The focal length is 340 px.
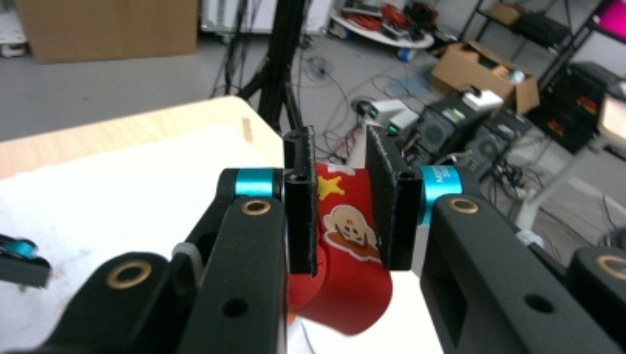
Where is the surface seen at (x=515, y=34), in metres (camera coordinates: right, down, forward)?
(1.548, -1.089, 2.538)

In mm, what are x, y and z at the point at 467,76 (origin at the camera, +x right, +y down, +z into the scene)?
(1021, -664, 2202)

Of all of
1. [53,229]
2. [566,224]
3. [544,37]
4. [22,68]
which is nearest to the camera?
[53,229]

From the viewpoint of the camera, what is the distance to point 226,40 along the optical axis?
82.09 inches

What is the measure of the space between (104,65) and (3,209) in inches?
61.48

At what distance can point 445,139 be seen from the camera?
139.7 centimetres

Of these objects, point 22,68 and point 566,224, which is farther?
point 566,224

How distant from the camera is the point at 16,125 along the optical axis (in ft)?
4.026

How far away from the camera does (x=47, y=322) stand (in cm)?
28.5

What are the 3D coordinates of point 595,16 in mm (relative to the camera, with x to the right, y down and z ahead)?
(1729, -984, 2032)

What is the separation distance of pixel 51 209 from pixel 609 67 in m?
2.967

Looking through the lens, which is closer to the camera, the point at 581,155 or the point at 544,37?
the point at 581,155

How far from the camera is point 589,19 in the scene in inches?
81.61

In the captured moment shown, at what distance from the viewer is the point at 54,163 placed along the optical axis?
406mm

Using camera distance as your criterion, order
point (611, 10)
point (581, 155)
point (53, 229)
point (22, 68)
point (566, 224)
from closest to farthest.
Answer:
1. point (53, 229)
2. point (581, 155)
3. point (22, 68)
4. point (566, 224)
5. point (611, 10)

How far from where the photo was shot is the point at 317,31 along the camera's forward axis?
2515mm

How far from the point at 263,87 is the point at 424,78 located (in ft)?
5.146

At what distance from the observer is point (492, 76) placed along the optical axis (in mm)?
2090

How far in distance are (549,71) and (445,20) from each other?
963mm

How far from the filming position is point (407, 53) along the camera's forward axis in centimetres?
261.8

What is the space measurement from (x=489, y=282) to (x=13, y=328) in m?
0.370

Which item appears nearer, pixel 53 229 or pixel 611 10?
pixel 53 229

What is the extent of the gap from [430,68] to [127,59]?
6.990 ft
